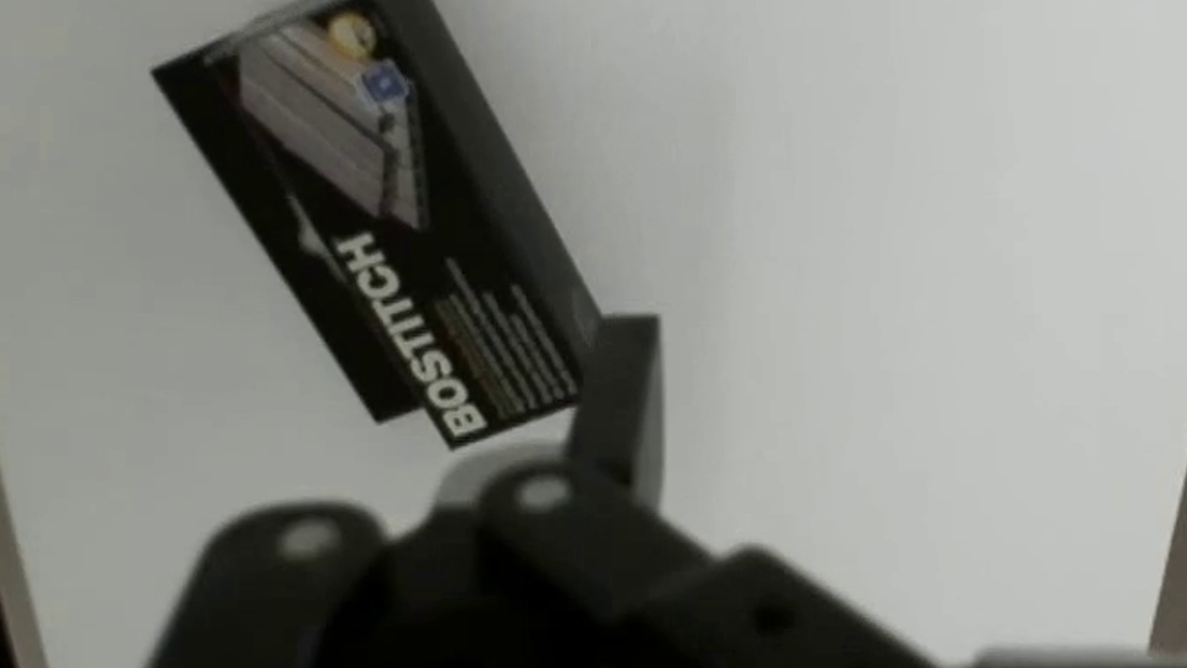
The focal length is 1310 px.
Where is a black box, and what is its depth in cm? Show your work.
Position in the image: (330, 102)
Opposite edges: (278, 11), (504, 428)
Apparent size = √((504 − 278)² + (428 − 11)²) = 474 px
True size ≈ 11.1 cm
Depth = focal length × true size / apparent size = 1310 × 11.1 / 474 = 30.7 cm
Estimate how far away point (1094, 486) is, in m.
0.357
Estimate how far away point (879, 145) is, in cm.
31.6
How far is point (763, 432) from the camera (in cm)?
35.5
